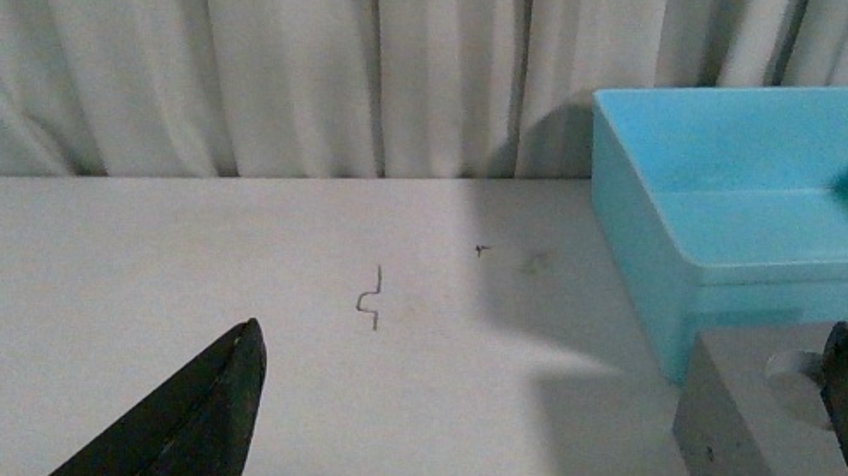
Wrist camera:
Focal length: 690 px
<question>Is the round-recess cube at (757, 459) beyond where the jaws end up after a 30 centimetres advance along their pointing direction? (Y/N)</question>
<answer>N</answer>
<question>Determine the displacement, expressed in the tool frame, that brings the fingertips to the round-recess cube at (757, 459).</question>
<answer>11.7 centimetres to the right, then 18.1 centimetres down, then 11.8 centimetres forward</answer>
